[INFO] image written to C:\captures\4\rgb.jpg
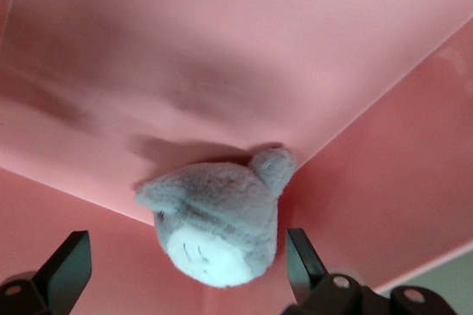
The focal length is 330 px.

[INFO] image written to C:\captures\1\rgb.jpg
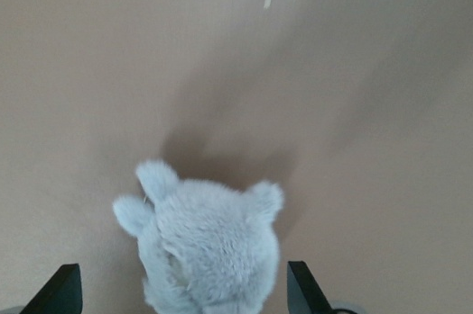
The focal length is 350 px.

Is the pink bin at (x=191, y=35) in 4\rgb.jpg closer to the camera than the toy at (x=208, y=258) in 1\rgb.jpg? No.
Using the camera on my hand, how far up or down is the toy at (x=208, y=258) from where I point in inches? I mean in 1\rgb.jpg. 0.2 inches up.
